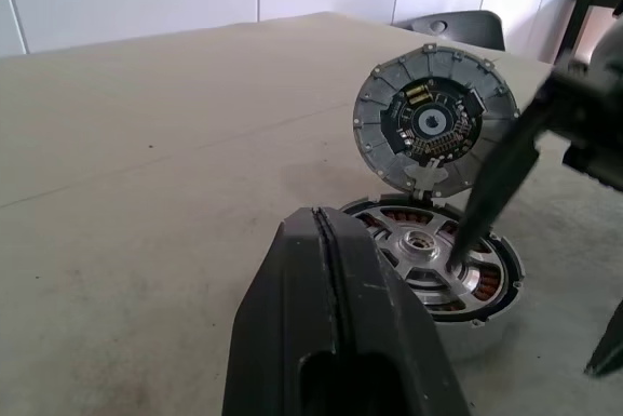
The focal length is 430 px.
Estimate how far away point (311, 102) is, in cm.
42.5
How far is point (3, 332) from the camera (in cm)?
18.1
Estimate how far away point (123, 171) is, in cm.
29.7
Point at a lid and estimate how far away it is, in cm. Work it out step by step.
Location: (434, 107)
Edge pixels: (386, 182), (470, 54)
Size in the image = sqrt((470 - 386)^2 + (182 - 54)^2) = 153 px
Physical size: about 7.2 cm
Depth = focal length * physical size / size in the image = 430 * 7.2 / 153 = 20.2 cm
